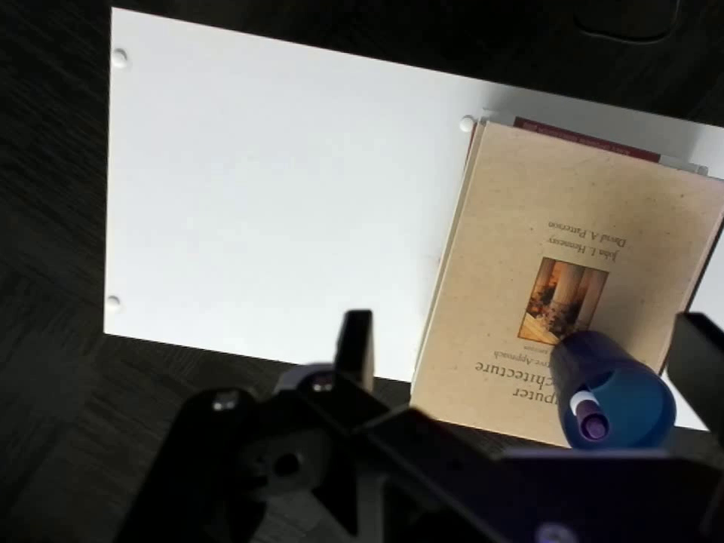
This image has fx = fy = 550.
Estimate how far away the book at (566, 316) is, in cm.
44.2
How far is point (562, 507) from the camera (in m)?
0.074
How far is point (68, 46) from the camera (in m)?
1.041
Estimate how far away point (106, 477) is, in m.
1.317
